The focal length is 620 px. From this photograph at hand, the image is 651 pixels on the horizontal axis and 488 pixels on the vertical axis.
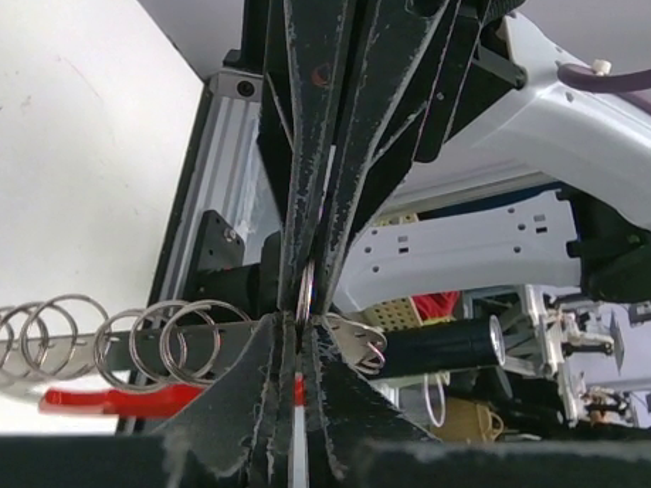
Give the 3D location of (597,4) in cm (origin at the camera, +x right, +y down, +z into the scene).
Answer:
(26.6, -23.4, 61.0)

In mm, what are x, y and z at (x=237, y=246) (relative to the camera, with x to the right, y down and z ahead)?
(-92, 2, 642)

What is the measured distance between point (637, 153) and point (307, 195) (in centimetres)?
30.4

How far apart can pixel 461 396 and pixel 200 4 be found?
3.383 m

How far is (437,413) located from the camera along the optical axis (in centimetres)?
95.4

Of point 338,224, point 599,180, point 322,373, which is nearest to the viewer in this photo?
point 322,373

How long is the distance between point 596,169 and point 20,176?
0.385m

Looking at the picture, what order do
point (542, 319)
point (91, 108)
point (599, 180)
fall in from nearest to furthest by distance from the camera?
point (599, 180) < point (91, 108) < point (542, 319)

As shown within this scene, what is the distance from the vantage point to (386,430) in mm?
77

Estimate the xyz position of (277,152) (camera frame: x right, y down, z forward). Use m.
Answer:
(-0.015, -0.029, 0.194)

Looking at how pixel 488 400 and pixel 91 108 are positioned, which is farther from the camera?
pixel 488 400

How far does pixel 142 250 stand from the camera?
52.8 centimetres

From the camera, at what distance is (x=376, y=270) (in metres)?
0.521

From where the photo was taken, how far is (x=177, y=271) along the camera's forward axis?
1.847 ft

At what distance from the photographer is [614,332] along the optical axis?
13.503ft

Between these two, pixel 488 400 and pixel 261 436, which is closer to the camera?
pixel 261 436

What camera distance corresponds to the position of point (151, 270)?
0.532 meters

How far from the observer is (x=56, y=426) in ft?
1.341

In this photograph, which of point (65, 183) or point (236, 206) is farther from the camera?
point (236, 206)

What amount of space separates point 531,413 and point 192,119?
3.937m

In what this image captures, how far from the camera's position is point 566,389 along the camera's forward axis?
3.958 meters

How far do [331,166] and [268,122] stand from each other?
55 millimetres

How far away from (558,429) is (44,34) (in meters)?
4.170
